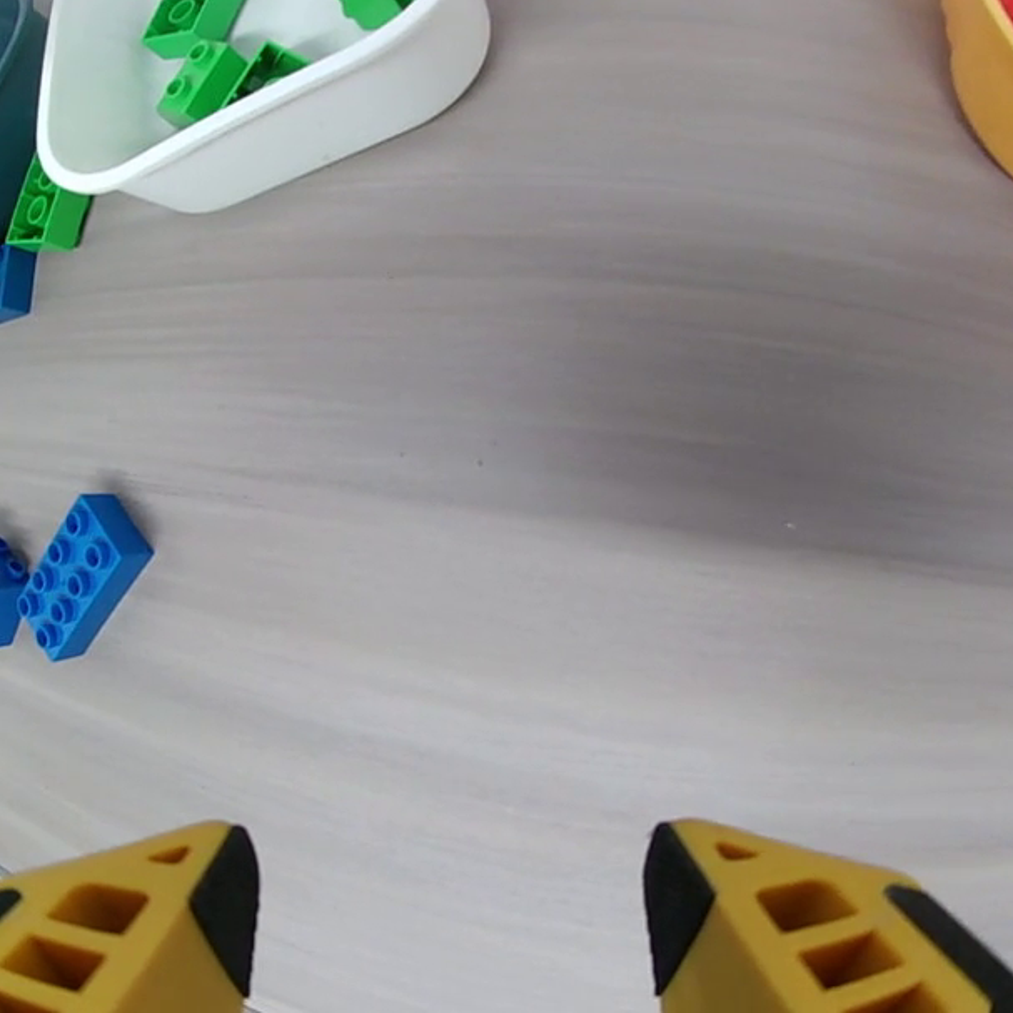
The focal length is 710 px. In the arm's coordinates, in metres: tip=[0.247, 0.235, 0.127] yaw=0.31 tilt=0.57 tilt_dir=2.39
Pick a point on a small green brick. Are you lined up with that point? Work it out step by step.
Small green brick: at (209, 77)
Going straight down, the gripper lands at: (592, 683)
Error right in the image ~ -0.119 m
Error up in the image ~ 0.205 m
Image right, in the arm's axes = (cos(yaw), sin(yaw)) = (cos(0.31), sin(0.31)) = (0.952, 0.305)
Image up, in the arm's axes = (-sin(yaw), cos(yaw)) = (-0.305, 0.952)
Move = error right * image right + error up * image up = -0.119 * (0.952, 0.305) + 0.205 * (-0.305, 0.952) = (-0.176, 0.159) m
Target = tip + move = (0.247, 0.235) + (-0.176, 0.159) = (0.071, 0.394) m
Length of the move = sqrt((-0.176)**2 + 0.159**2) = 0.237 m
Lined up (within 0.02 m)? 0.237 >= 0.02, so no
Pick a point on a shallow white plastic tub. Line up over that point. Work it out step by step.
Shallow white plastic tub: at (376, 84)
Going straight down, the gripper lands at: (592, 683)
Error right in the image ~ -0.048 m
Error up in the image ~ 0.170 m
Image right, in the arm's axes = (cos(yaw), sin(yaw)) = (cos(0.31), sin(0.31)) = (0.952, 0.305)
Image up, in the arm's axes = (-sin(yaw), cos(yaw)) = (-0.305, 0.952)
Move = error right * image right + error up * image up = -0.048 * (0.952, 0.305) + 0.170 * (-0.305, 0.952) = (-0.098, 0.147) m
Target = tip + move = (0.247, 0.235) + (-0.098, 0.147) = (0.149, 0.382) m
Length of the move = sqrt((-0.098)**2 + 0.147**2) = 0.177 m
Already lined up (within 0.02 m)? 0.177 >= 0.02, so no
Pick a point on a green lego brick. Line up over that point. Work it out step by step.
Green lego brick: at (186, 20)
Going straight down, the gripper lands at: (592, 683)
Error right in the image ~ -0.145 m
Error up in the image ~ 0.252 m
Image right, in the arm's axes = (cos(yaw), sin(yaw)) = (cos(0.31), sin(0.31)) = (0.952, 0.305)
Image up, in the arm's axes = (-sin(yaw), cos(yaw)) = (-0.305, 0.952)
Move = error right * image right + error up * image up = -0.145 * (0.952, 0.305) + 0.252 * (-0.305, 0.952) = (-0.215, 0.196) m
Target = tip + move = (0.247, 0.235) + (-0.215, 0.196) = (0.032, 0.431) m
Length of the move = sqrt((-0.215)**2 + 0.196**2) = 0.291 m
Already lined up (within 0.02 m)? 0.291 >= 0.02, so no
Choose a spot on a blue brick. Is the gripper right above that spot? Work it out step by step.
Blue brick: at (99, 553)
Going straight down, the gripper lands at: (592, 683)
Error right in the image ~ -0.165 m
Error up in the image ~ 0.037 m
Image right, in the arm's axes = (cos(yaw), sin(yaw)) = (cos(0.31), sin(0.31)) = (0.952, 0.305)
Image up, in the arm's axes = (-sin(yaw), cos(yaw)) = (-0.305, 0.952)
Move = error right * image right + error up * image up = -0.165 * (0.952, 0.305) + 0.037 * (-0.305, 0.952) = (-0.168, -0.015) m
Target = tip + move = (0.247, 0.235) + (-0.168, -0.015) = (0.079, 0.220) m
Length of the move = sqrt((-0.168)**2 + (-0.015)**2) = 0.169 m
Lined up (within 0.02 m)? 0.169 >= 0.02, so no
